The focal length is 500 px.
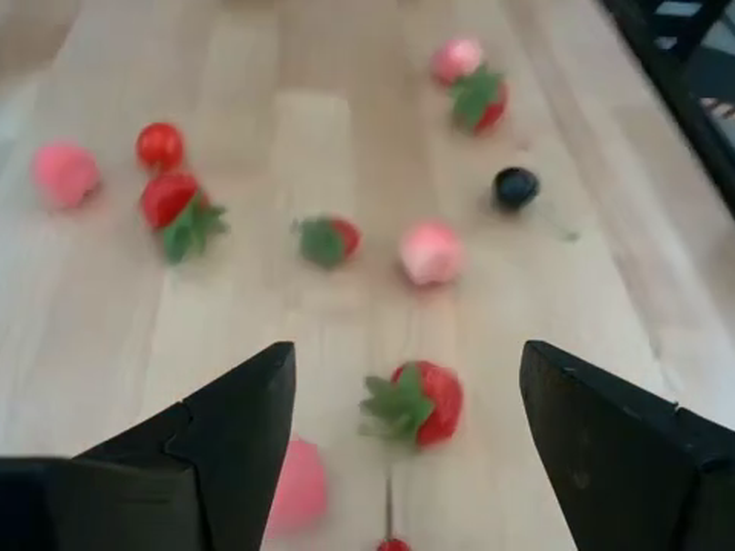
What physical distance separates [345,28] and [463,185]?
169 mm

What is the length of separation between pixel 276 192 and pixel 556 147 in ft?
0.61

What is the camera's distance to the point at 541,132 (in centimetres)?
33.2

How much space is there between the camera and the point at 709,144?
0.34m

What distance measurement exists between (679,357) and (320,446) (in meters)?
0.18

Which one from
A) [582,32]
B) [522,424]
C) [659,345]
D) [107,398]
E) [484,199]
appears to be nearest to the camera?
[107,398]

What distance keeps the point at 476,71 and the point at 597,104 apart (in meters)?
0.11

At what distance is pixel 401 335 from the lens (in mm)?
227

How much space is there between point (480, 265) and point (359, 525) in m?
0.14

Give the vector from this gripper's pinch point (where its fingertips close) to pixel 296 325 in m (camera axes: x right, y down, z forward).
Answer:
(-0.039, 0.002, 0.113)

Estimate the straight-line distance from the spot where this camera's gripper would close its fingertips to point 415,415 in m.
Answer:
0.08

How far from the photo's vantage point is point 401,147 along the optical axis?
0.30 m

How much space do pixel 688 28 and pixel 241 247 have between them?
65.8 centimetres

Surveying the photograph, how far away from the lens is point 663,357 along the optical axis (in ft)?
0.80

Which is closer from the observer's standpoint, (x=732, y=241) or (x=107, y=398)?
(x=107, y=398)

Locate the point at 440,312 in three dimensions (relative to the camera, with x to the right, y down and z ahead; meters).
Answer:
(0.034, 0.018, 0.238)

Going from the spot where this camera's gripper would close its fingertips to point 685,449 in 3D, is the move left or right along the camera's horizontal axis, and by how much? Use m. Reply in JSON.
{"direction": "right", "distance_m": 0.033}

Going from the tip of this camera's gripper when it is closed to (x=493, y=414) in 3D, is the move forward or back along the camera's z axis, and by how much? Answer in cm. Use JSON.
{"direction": "forward", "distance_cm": 10.2}

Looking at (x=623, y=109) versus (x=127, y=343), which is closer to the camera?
(x=127, y=343)

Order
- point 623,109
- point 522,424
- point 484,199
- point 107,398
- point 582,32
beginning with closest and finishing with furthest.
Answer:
point 107,398, point 522,424, point 484,199, point 623,109, point 582,32

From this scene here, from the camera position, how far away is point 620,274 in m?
0.27

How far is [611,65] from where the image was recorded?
395mm

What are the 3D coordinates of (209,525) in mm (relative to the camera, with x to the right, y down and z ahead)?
(-24, 37, 72)

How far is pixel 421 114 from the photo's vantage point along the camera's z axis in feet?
1.06

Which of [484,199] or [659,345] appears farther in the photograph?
[484,199]

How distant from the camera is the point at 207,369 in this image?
0.668ft

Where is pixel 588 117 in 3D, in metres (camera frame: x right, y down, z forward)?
(0.154, -0.111, 0.350)
